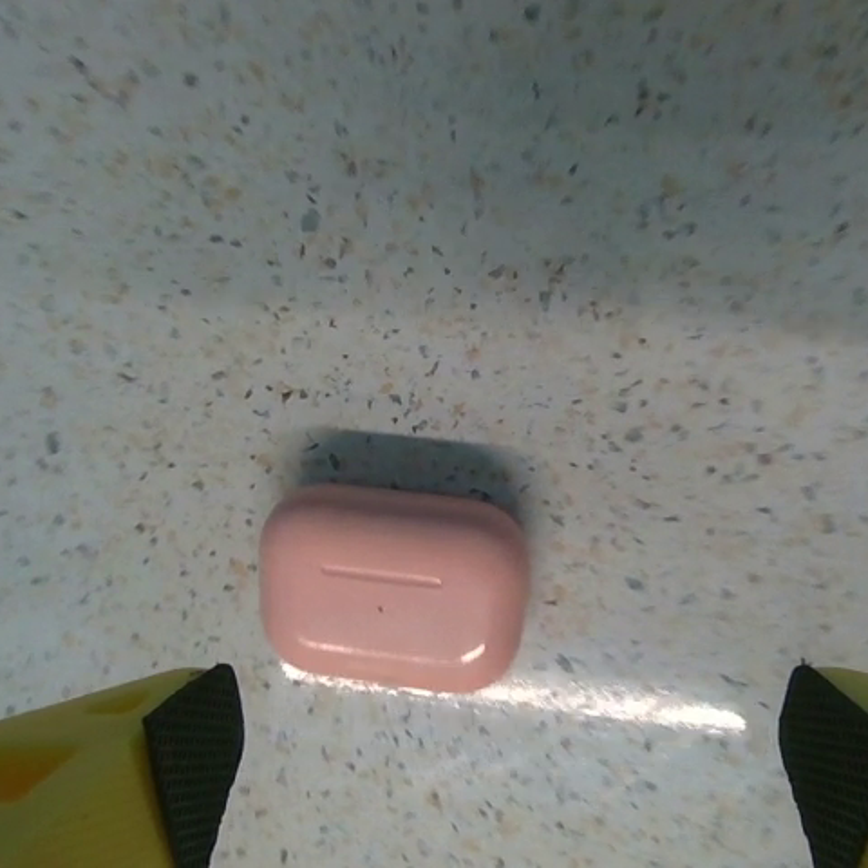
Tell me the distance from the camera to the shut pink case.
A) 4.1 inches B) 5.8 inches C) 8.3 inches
B
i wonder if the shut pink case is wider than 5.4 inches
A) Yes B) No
B
